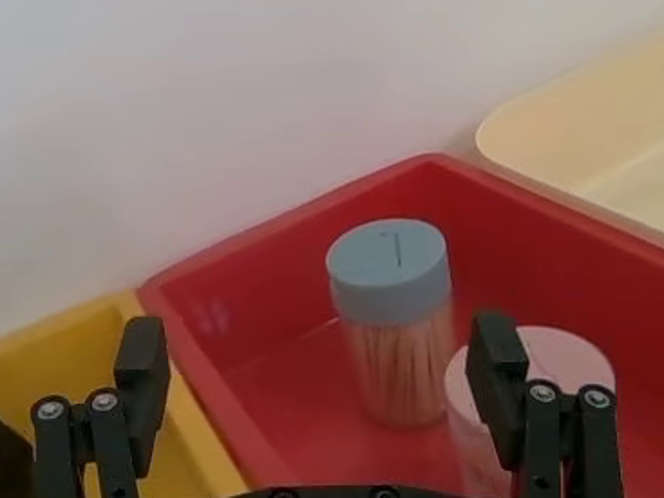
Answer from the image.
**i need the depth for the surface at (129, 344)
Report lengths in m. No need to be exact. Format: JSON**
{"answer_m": 0.16}

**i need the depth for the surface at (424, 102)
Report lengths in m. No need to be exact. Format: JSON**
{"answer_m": 0.39}

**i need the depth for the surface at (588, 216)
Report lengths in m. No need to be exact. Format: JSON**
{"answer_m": 0.30}

